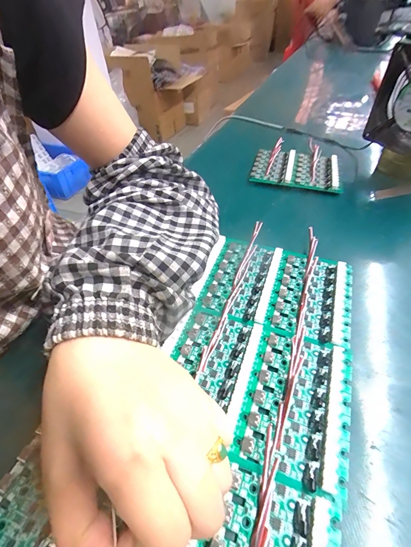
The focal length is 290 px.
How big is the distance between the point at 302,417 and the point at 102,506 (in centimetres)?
12.9

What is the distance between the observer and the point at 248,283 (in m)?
0.281

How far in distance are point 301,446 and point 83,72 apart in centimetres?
31.8

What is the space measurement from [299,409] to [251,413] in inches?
1.30

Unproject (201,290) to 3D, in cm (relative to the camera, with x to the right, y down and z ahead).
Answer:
(-0.4, 1.6, 28.0)

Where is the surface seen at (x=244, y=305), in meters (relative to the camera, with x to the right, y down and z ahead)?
(0.036, 0.029, 0.263)

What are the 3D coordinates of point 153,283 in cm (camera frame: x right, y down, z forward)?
(-3.5, 0.7, 19.4)

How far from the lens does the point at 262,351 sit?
232 mm

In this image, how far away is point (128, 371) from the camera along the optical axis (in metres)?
0.155

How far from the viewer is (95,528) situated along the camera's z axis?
14.1 centimetres

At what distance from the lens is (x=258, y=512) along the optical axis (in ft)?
0.534

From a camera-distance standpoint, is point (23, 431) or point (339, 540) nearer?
point (339, 540)

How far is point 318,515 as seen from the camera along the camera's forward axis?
158mm

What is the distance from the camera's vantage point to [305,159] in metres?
0.448

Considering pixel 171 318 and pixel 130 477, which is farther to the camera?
pixel 171 318

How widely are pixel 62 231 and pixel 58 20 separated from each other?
181mm

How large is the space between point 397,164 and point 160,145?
335mm

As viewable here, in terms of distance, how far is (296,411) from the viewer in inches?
7.85

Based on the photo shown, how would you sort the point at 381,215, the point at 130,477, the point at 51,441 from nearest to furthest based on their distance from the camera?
the point at 130,477, the point at 51,441, the point at 381,215

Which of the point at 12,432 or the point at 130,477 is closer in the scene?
the point at 130,477

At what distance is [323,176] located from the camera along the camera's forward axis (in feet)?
1.342

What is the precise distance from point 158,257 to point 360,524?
19.5cm

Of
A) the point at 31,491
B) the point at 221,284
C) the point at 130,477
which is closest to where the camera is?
the point at 130,477
